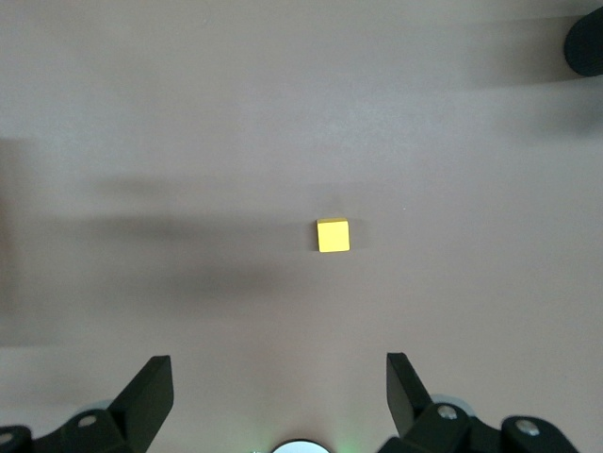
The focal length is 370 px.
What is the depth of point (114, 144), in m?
0.628
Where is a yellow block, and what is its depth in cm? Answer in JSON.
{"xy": [334, 230], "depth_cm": 59.6}
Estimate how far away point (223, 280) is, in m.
0.666
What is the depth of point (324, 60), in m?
0.594
